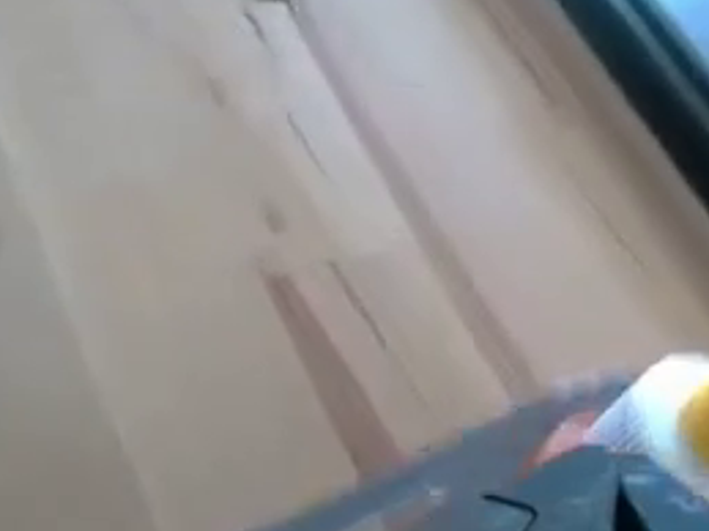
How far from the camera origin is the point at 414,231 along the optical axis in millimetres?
250

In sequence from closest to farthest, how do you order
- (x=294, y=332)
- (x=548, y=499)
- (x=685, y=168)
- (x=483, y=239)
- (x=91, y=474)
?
(x=548, y=499), (x=91, y=474), (x=294, y=332), (x=483, y=239), (x=685, y=168)

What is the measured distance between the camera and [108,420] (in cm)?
20.6

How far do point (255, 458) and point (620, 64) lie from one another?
183mm

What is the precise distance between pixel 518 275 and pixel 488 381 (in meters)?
0.04

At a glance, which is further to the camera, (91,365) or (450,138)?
(450,138)

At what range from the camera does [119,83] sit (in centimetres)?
26.1

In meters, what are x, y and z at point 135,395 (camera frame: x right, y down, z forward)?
(-0.047, 0.029, 0.210)

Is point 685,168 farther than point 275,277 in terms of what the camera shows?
Yes

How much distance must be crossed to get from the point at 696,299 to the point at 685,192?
0.136 ft

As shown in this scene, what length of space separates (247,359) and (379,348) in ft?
0.10

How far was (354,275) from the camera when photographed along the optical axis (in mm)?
238

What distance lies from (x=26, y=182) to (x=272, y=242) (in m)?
0.06

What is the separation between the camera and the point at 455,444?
0.21m

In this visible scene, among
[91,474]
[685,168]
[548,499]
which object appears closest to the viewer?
[548,499]

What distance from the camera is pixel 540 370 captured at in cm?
23.1

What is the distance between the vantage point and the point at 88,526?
0.19 meters

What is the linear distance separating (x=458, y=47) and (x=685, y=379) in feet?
0.68

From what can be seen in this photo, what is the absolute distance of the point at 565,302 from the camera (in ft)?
0.80

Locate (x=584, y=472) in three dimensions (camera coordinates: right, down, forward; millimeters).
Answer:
(25, 23, 93)

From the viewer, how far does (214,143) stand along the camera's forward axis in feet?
0.84

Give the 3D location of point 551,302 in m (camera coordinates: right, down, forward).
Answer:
(0.055, 0.010, 0.244)

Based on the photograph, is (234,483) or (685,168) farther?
(685,168)
